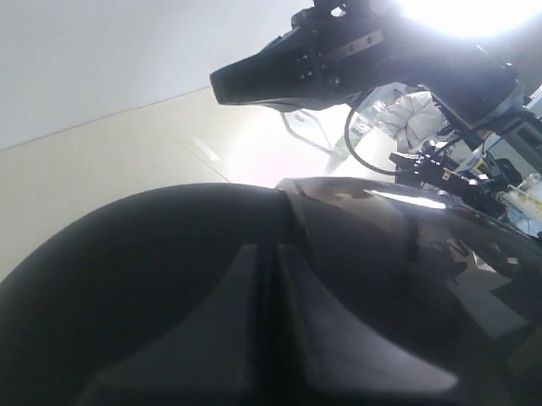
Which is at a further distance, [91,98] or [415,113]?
[415,113]

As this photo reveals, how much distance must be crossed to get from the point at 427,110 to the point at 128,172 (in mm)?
1918

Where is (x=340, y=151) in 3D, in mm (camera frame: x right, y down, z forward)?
(243, -110, 1426)

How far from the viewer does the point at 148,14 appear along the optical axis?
0.710m

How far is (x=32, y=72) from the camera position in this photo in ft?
1.864

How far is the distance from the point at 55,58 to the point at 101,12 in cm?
9.3

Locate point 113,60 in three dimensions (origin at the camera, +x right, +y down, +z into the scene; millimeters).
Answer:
(-265, -211, 717)

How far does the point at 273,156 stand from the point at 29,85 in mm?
643

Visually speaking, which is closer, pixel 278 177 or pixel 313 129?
pixel 278 177

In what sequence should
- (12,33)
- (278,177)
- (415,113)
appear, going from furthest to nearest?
(415,113), (278,177), (12,33)

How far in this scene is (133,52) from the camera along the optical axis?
0.751m

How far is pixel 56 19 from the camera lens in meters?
0.537

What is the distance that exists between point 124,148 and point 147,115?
0.162 meters

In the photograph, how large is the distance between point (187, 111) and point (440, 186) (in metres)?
0.680

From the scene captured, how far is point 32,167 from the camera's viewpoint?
25.17 inches

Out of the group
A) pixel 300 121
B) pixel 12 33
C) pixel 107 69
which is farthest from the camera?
pixel 300 121

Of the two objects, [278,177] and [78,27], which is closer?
[78,27]

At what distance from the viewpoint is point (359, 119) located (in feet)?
4.616

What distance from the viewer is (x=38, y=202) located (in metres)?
0.594

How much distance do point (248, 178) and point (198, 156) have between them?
0.125 m

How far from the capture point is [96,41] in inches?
25.13

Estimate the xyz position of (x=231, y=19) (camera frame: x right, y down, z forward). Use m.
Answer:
(-0.092, -0.405, 1.027)

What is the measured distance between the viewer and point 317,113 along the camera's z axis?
1613mm
